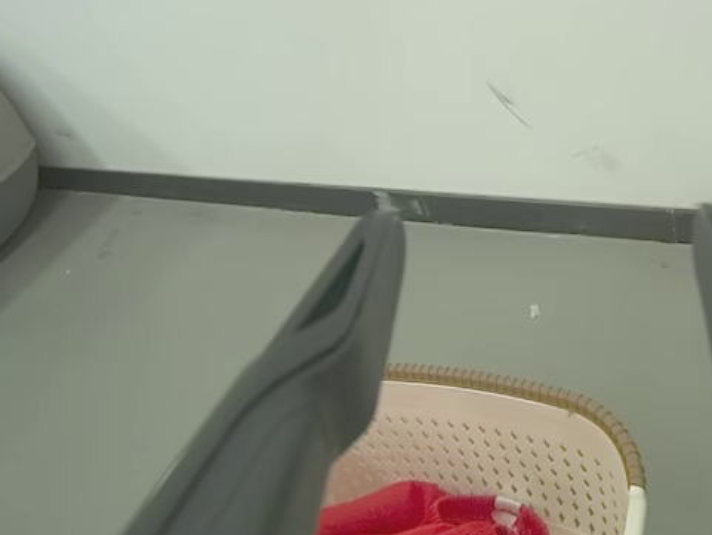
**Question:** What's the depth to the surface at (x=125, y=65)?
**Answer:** 0.958 meters.

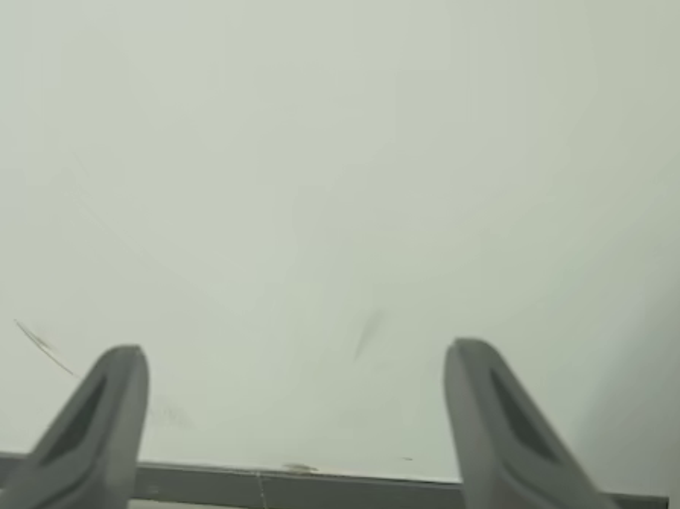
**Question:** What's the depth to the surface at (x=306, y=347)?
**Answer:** 0.502 meters.

